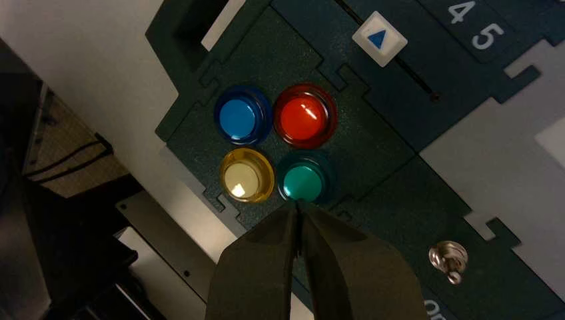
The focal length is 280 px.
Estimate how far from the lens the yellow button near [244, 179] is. 0.159 metres.
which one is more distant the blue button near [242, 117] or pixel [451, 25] The blue button near [242, 117].
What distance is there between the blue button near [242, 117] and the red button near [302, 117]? 0.033 metres.
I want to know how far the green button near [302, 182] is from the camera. 0.149 metres.
